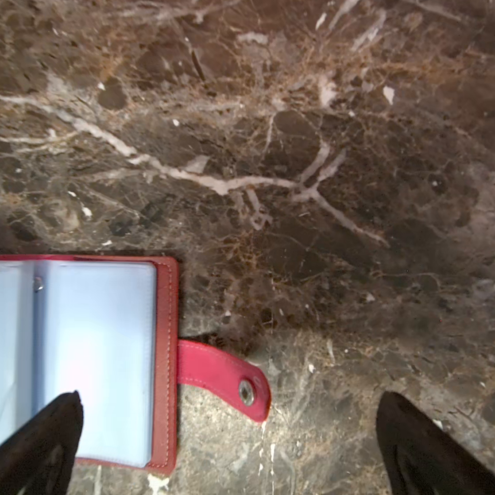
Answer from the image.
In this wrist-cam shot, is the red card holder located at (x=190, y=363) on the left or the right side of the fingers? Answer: left
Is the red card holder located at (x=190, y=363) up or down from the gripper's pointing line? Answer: down
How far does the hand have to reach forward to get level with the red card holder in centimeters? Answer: 4.5 centimeters
